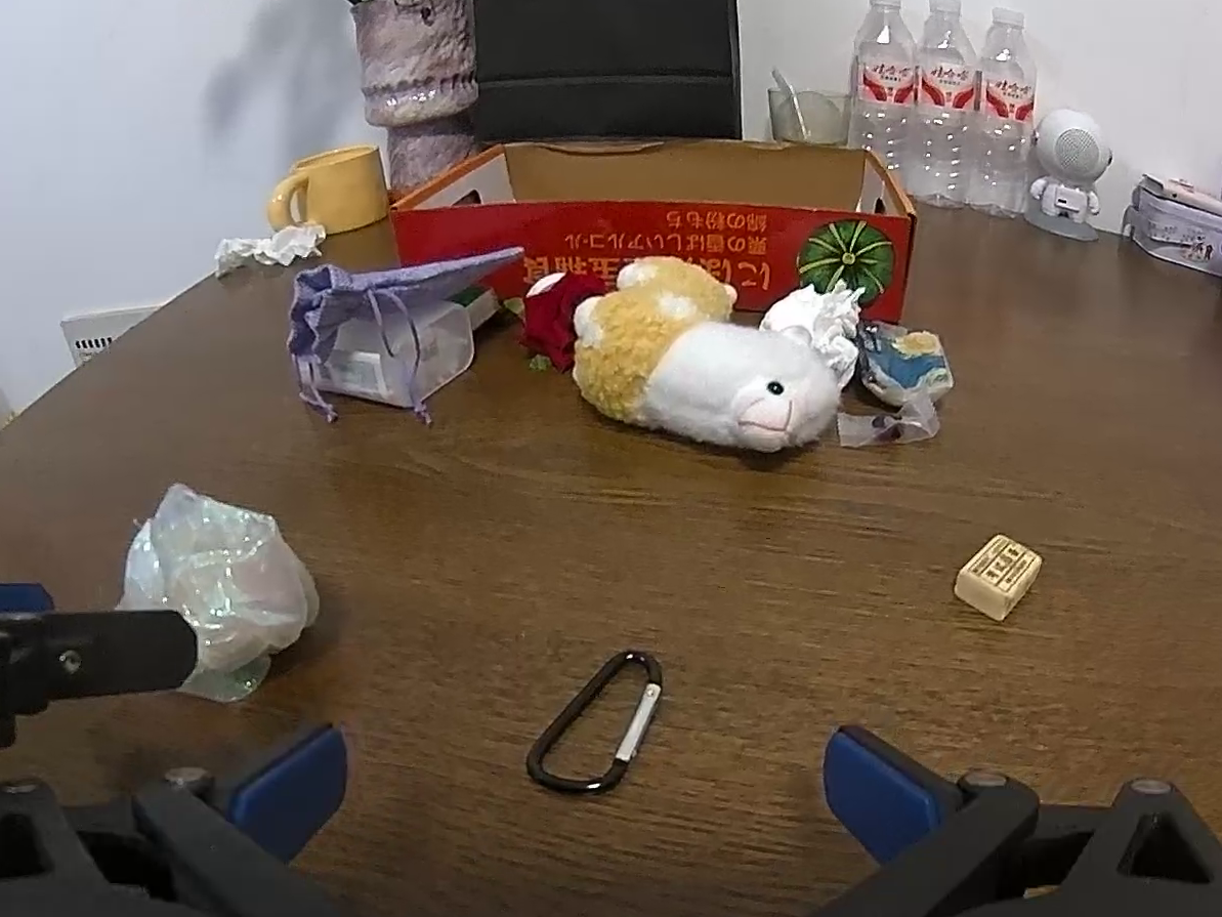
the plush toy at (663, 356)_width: 0.12m
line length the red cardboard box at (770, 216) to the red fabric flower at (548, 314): 0.14m
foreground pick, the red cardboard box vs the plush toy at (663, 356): The plush toy
